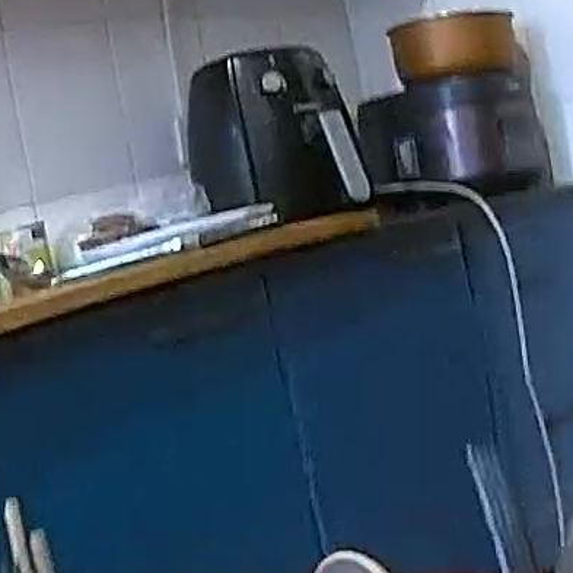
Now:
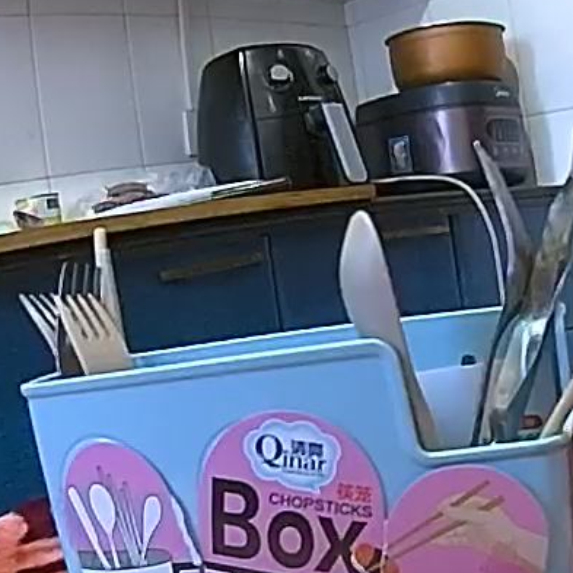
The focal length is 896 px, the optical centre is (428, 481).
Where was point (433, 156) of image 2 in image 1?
[441, 159]
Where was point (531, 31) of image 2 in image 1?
[542, 14]
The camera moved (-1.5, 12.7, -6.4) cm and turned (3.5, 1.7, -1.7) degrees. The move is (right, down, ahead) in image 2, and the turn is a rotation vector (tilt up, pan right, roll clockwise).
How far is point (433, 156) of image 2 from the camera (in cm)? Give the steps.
In image 1: (441, 159)
Lens distortion: too large to triangulate
Depth by eye ≈ 151.1 cm
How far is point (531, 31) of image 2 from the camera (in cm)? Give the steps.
In image 1: (542, 14)
Lens distortion: too large to triangulate
Depth by eye ≈ 158.8 cm
